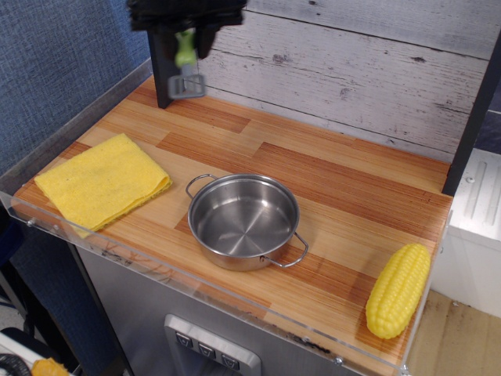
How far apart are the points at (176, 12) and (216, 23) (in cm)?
4.0
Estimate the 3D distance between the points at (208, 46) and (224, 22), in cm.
2.8
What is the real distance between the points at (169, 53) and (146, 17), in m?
0.041
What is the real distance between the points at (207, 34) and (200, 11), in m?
0.029
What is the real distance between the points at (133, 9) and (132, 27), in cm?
2.2
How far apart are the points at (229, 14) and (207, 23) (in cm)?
2.4
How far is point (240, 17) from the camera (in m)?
0.429
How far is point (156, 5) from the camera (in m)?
0.398
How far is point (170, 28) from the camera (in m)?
0.414
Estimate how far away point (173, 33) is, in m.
0.416
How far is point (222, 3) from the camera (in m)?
0.409
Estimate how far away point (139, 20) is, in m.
0.412
